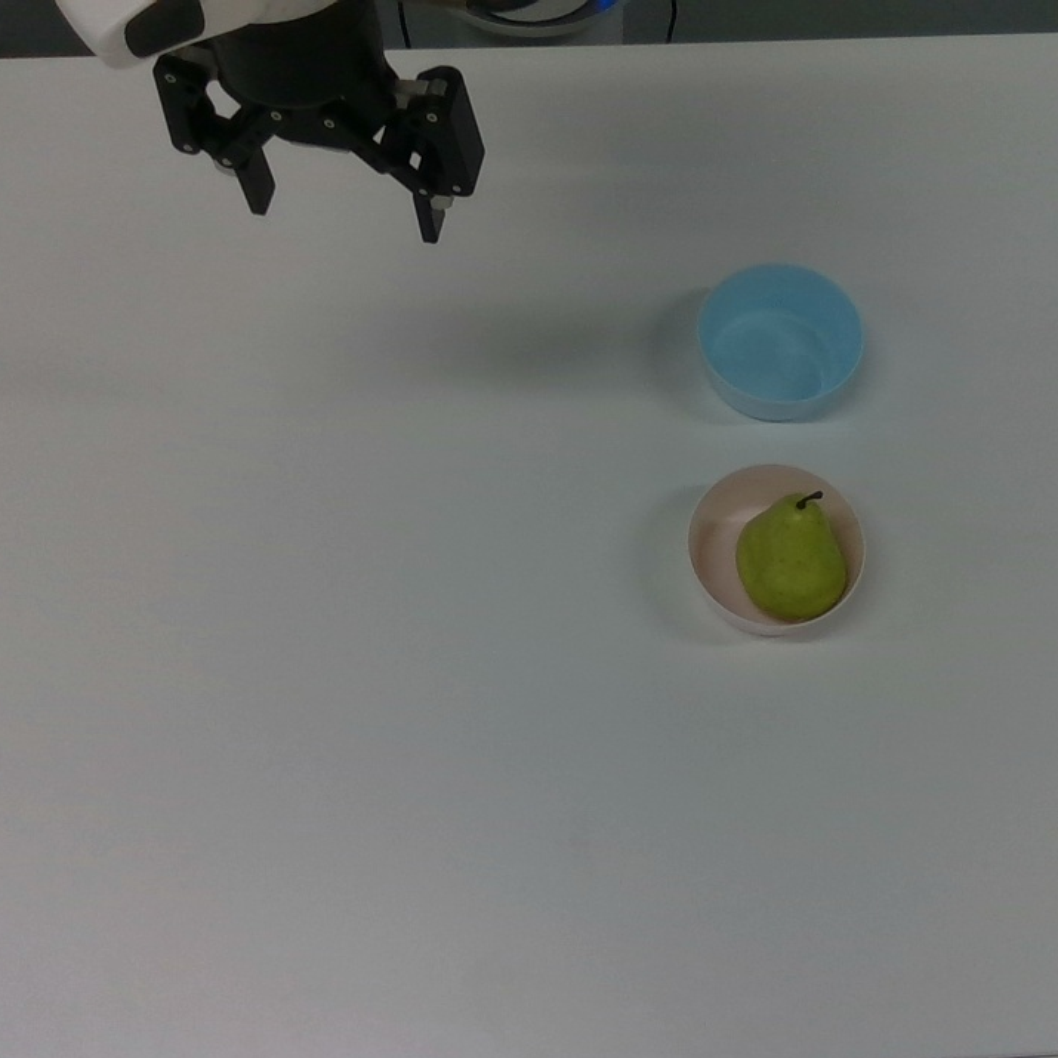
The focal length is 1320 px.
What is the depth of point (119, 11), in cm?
49.8
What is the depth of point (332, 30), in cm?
55.6
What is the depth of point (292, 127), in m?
0.632
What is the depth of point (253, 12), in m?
0.527
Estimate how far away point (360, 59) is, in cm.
58.2
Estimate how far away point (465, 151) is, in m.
0.650
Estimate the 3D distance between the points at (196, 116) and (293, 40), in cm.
11.6
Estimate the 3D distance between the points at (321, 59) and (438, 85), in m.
0.060
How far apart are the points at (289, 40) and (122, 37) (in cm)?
6.9
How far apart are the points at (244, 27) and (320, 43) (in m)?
0.031
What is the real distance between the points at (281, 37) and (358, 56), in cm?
4.1
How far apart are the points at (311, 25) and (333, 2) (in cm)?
1.5
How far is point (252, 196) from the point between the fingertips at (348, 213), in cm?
4.9
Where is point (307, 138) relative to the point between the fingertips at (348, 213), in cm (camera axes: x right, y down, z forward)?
-0.6, -2.1, -6.5
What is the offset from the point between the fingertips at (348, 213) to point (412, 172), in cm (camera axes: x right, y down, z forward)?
4.4, -0.6, -5.9
